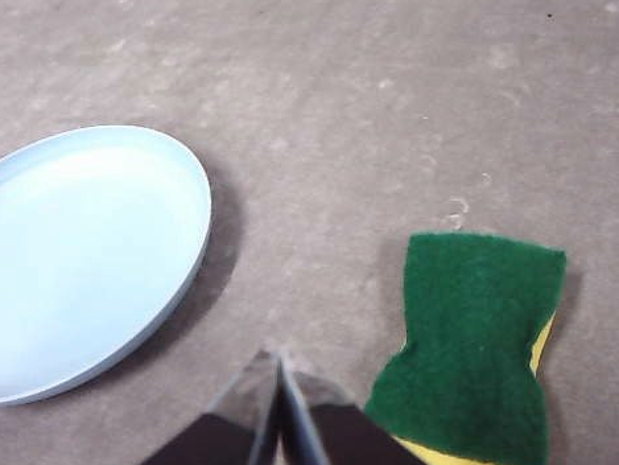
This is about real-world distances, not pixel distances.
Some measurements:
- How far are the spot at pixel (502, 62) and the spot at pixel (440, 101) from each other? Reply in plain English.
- About 5.2 centimeters apart.
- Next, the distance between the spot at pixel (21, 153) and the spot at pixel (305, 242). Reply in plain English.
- I get 21.4 centimeters.
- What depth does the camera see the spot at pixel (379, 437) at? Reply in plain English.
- It's about 9.0 centimeters away.
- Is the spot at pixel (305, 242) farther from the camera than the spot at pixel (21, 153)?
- No.
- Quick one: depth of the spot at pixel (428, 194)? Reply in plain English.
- 34.2 centimeters from the camera.
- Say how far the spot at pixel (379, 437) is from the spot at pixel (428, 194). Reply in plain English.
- I'd say 26.4 centimeters.
